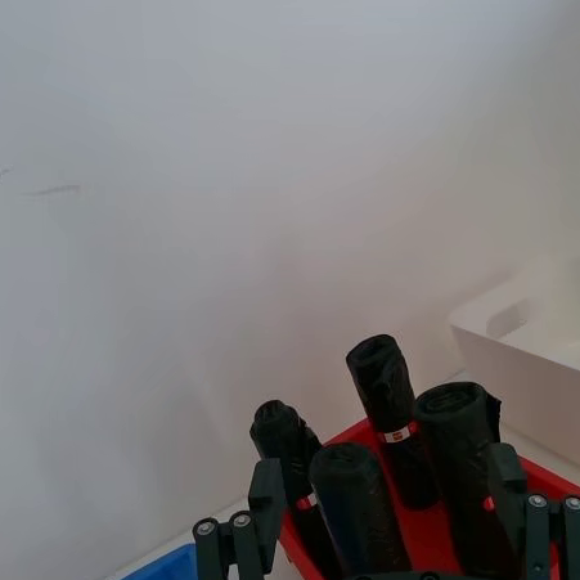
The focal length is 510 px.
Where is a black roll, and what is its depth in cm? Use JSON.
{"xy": [378, 367], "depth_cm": 39.4}
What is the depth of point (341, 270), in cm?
55.3
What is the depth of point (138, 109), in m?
0.435
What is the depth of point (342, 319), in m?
0.564
